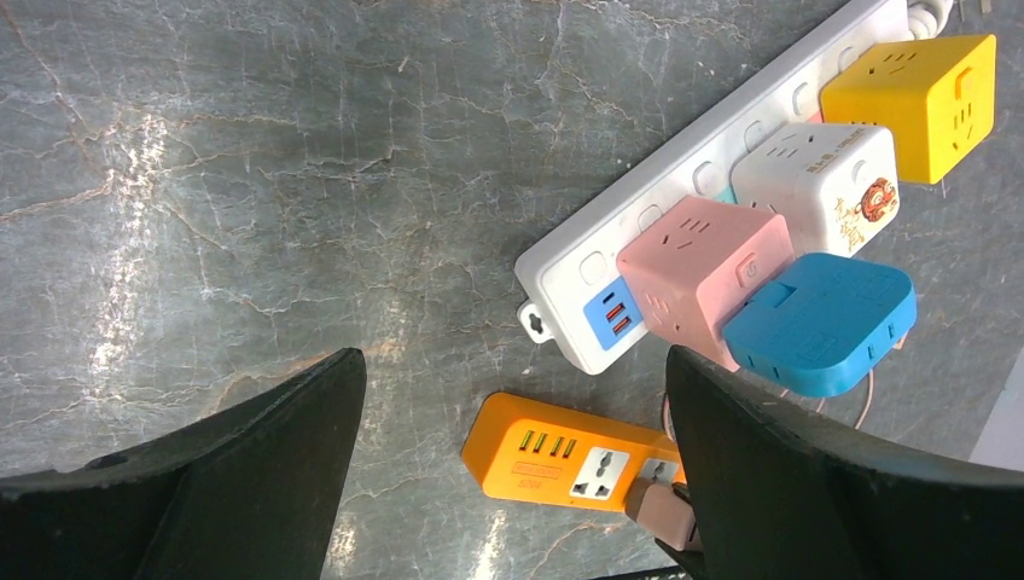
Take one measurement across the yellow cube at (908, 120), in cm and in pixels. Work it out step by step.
Physical span ≈ 8.0 cm
Edges: (908, 41), (908, 180)
Span in pixels = 180 - 41 = 139 px
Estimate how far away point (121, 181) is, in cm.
19.4
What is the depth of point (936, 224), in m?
0.475
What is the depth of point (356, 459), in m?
0.273
